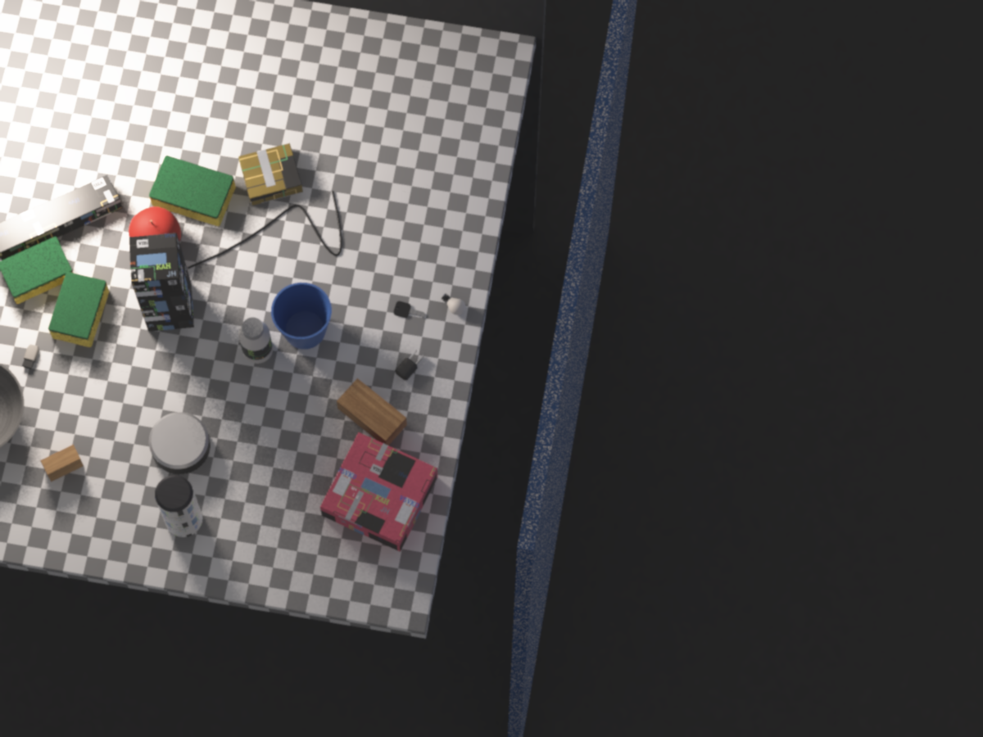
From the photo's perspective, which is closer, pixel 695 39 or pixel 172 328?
pixel 172 328

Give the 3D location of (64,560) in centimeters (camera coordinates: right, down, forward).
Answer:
(-60.3, 27.1, 363.0)

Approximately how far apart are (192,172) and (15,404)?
0.431 metres

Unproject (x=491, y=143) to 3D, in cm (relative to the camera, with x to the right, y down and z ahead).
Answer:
(-0.1, -33.6, 384.9)

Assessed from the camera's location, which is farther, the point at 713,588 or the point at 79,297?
the point at 713,588

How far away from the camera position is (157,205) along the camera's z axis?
3.804m

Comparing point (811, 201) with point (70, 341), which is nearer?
point (70, 341)

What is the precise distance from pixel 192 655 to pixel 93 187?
3.169 feet

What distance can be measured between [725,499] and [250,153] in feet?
3.781

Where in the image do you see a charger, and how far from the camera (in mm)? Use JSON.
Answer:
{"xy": [407, 367], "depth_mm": 3712}

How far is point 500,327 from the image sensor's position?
4584 millimetres

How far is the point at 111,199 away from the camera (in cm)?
377.7

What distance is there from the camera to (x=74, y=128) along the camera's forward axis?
3854 millimetres

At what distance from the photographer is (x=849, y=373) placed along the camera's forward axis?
179.42 inches

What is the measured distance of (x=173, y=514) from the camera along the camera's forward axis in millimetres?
3531

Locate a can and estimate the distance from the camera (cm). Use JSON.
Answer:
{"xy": [178, 505], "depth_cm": 351.9}

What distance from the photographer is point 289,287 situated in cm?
368.6

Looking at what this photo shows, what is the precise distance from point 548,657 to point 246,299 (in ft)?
3.187

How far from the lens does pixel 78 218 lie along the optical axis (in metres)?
3.770
